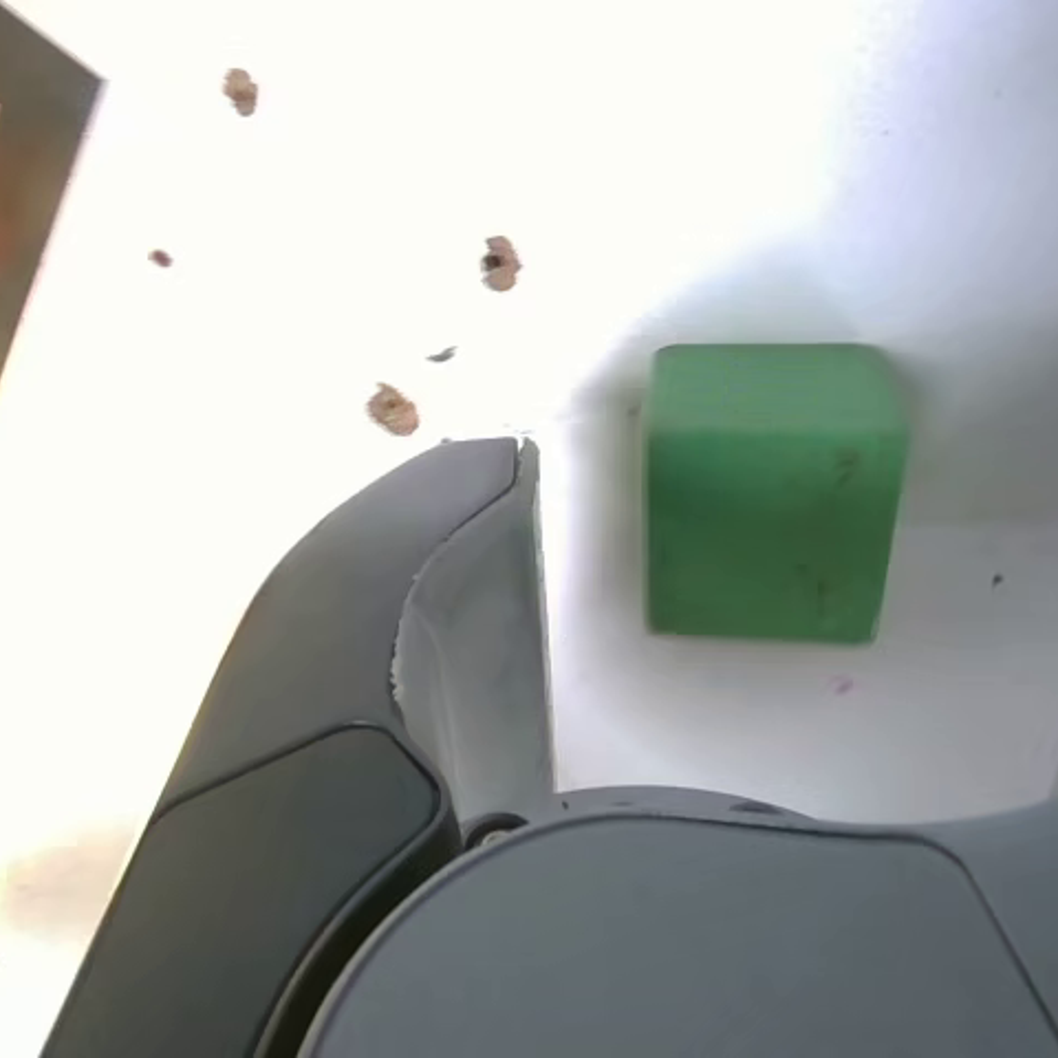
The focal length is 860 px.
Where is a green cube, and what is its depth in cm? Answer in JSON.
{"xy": [776, 492], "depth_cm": 13.3}
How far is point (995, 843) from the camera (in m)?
0.057
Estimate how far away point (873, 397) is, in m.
0.136
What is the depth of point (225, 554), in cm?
21.2
